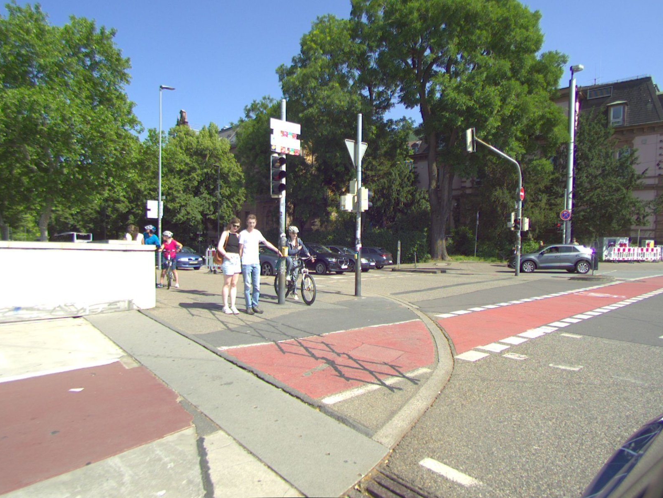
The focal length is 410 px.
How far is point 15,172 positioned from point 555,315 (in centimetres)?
4029

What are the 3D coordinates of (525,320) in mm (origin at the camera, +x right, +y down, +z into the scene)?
(3724, 1327, 8270)

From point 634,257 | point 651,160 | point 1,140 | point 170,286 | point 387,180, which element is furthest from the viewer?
point 387,180

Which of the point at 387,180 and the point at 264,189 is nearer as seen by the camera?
the point at 264,189

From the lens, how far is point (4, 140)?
26.3 metres

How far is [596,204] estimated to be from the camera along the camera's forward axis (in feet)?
94.7

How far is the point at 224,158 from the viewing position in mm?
49828

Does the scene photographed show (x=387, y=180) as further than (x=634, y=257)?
Yes

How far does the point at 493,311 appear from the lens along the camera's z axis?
9.24 meters

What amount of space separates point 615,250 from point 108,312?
1278 inches

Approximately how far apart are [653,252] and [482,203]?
1199 centimetres

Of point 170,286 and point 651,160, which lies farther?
point 651,160

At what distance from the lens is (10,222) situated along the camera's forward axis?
3367cm

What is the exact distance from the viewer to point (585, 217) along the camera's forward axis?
29.7m

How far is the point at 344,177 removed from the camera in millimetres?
38891

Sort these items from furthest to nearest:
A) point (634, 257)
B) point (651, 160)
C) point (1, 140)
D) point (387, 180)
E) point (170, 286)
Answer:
point (387, 180) > point (651, 160) > point (634, 257) > point (1, 140) > point (170, 286)

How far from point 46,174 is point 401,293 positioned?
24620mm

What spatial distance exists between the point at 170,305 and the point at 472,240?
31.1 m

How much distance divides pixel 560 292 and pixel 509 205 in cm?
1713

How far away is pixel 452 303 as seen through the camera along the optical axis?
34.3 feet

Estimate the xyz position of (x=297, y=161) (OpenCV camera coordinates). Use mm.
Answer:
(-2614, -6419, 31281)

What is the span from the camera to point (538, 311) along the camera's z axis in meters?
9.41

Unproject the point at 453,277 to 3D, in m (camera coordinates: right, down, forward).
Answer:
(5.45, 1.22, 18.98)
